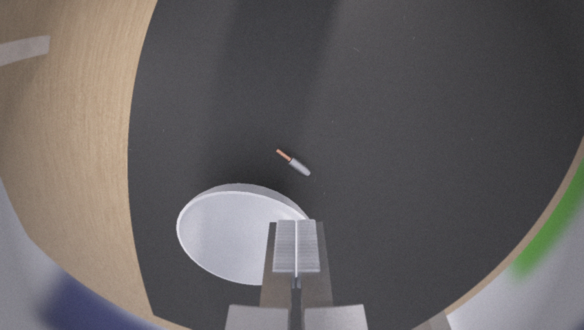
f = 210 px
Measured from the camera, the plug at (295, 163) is 224 mm away.
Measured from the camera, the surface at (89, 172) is 1016 mm away.
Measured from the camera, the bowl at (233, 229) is 279 mm away.
